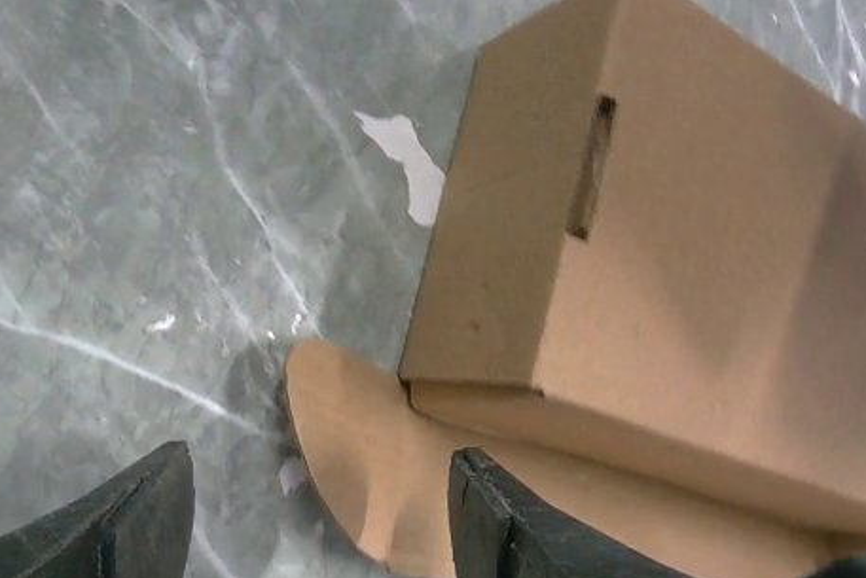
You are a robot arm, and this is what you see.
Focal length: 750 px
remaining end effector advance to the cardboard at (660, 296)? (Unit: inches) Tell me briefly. Roughly 1.1 inches.
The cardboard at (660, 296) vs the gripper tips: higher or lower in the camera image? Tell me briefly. The cardboard at (660, 296) is higher in the camera image.
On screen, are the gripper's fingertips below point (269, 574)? No.
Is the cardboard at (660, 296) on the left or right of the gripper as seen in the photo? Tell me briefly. Easy: right.
